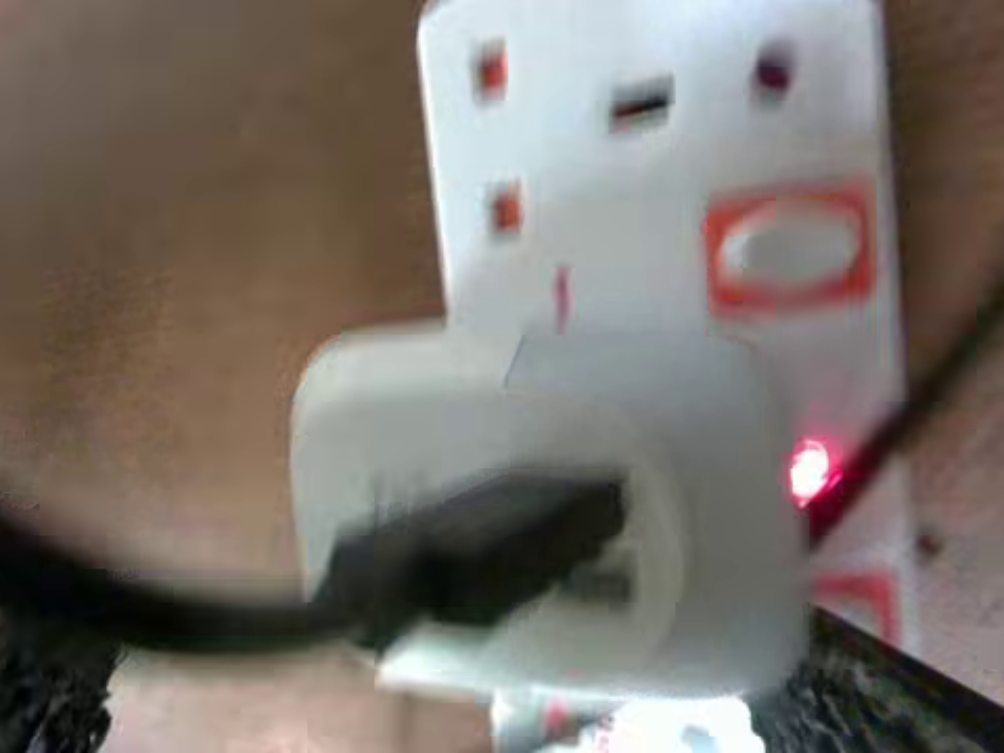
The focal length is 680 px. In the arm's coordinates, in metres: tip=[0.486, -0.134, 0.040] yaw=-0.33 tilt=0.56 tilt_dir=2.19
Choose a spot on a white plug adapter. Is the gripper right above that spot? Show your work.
White plug adapter: pixel (724, 450)
Spot straight below the gripper: (433, 623)
Offset right in the image ≈ 0.036 m
Offset up in the image ≈ 0.029 m
Image right, in the arm's axes = (cos(yaw), sin(yaw)) = (cos(-0.33), sin(-0.33)) = (0.946, -0.324)
Image up, in the arm's axes = (-sin(yaw), cos(yaw)) = (0.324, 0.946)
Move = offset right · image right + offset up · image up = 0.036 · (0.946, -0.324) + 0.029 · (0.324, 0.946) = (0.043, 0.016) m
New position = tip + move = (0.486, -0.134) + (0.043, 0.016) = (0.529, -0.118) m
Distance to move = √(0.043² + 0.016²) = 0.046 m
Lined up (within 0.02 m)? 0.046 ≥ 0.02, so no
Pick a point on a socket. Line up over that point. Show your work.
Socket: pixel (672, 126)
Spot straight below the gripper: (433, 623)
Offset right in the image ≈ 0.025 m
Offset up in the image ≈ 0.070 m
Image right, in the arm's axes = (cos(yaw), sin(yaw)) = (cos(-0.33), sin(-0.33)) = (0.946, -0.324)
Image up, in the arm's axes = (-sin(yaw), cos(yaw)) = (0.324, 0.946)
Move = offset right · image right + offset up · image up = 0.025 · (0.946, -0.324) + 0.070 · (0.324, 0.946) = (0.046, 0.058) m
New position = tip + move = (0.486, -0.134) + (0.046, 0.058) = (0.532, -0.076) m
Distance to move = √(0.046² + 0.058²) = 0.074 m
Lined up before moving (within 0.02 m)? 0.074 ≥ 0.02, so no
